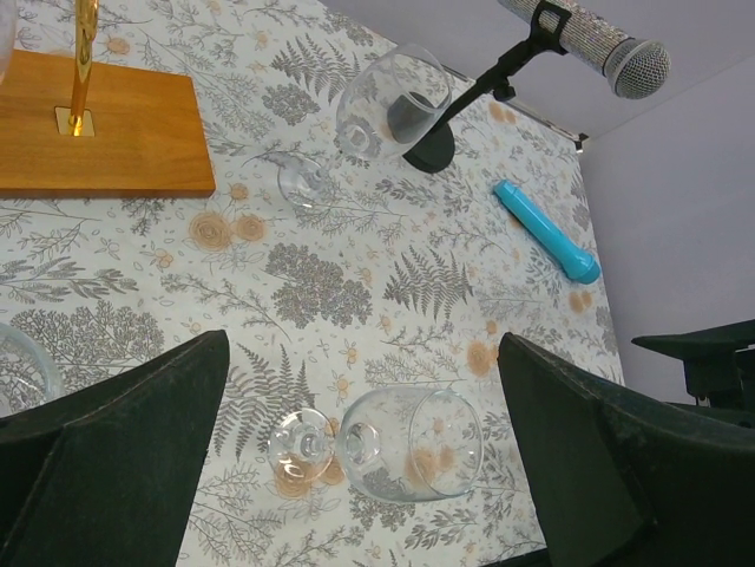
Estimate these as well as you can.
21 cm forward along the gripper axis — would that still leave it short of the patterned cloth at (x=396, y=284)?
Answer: yes
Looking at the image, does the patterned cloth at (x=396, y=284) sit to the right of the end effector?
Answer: yes
